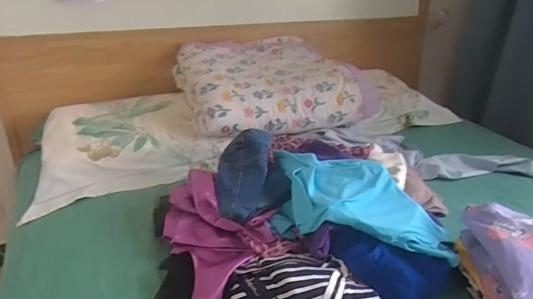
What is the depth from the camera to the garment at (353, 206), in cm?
81.4
